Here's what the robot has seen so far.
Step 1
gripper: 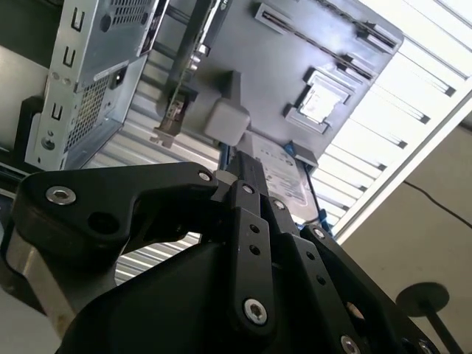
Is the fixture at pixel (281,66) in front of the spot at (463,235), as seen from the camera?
Yes
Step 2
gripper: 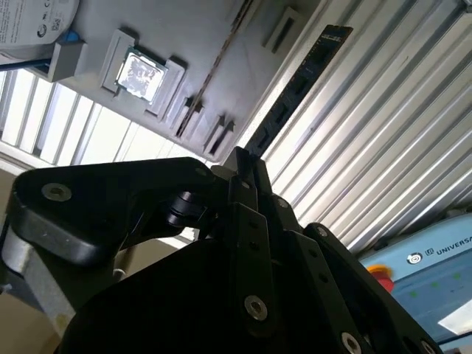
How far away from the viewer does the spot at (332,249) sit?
Roughly 4.1in
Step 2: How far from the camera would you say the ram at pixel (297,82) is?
Roughly 5.4in
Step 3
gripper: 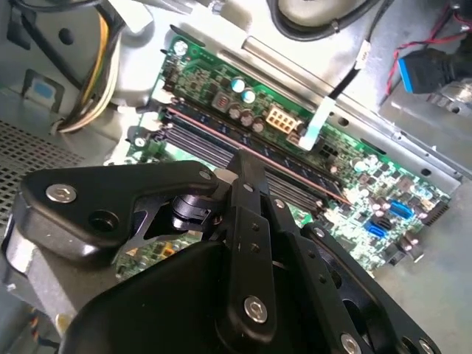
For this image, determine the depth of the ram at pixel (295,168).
Roughly 7.7in
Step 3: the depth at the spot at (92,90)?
Roughly 7.7in
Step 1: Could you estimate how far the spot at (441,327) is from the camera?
Roughly 66.4in
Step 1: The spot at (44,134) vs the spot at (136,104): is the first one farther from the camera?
No
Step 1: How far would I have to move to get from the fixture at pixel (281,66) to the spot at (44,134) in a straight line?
Roughly 9.5in
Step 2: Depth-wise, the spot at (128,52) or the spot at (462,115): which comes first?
The spot at (128,52)
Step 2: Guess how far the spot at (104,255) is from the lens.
Roughly 2.7in
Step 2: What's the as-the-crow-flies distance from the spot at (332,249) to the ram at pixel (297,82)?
Roughly 3.1in
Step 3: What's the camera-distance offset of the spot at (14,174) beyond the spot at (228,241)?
Roughly 2.7in
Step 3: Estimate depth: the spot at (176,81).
Roughly 7.7in
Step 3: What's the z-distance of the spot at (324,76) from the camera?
Roughly 8.2in
